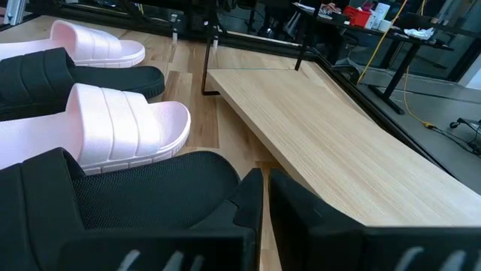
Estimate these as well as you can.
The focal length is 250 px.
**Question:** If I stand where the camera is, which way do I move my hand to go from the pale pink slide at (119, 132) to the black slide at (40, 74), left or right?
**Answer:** left

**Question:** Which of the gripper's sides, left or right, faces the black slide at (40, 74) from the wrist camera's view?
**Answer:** left

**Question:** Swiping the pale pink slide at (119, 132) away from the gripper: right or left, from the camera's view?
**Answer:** left

